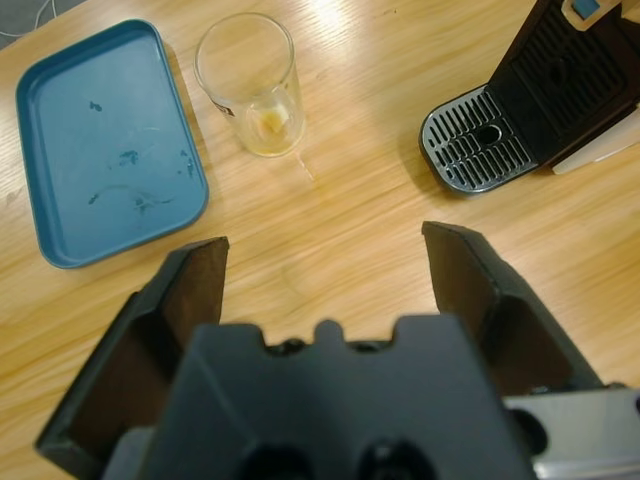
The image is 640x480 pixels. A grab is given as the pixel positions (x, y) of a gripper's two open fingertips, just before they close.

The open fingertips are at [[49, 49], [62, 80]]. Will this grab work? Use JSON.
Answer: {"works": true}

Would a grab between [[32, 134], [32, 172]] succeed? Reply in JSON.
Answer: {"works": false, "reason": "too_narrow"}

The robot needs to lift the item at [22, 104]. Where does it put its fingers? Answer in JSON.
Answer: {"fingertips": [[12, 166], [54, 143]]}

